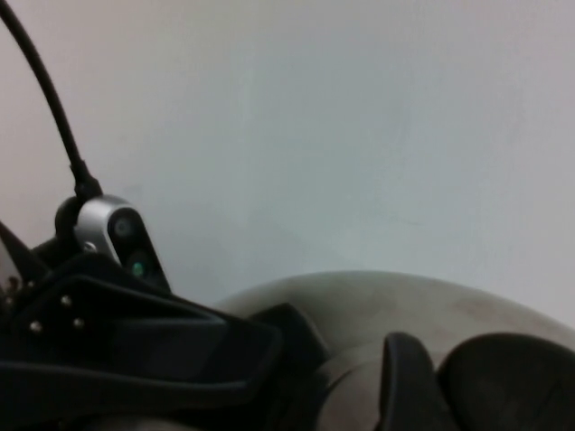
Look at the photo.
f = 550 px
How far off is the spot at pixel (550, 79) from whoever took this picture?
18 in
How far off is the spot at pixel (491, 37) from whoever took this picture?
17 in
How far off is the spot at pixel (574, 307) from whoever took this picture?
21 in
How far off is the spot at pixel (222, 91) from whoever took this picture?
20 in
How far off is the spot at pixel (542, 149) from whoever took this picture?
19 in
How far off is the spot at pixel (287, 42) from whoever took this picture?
19 in
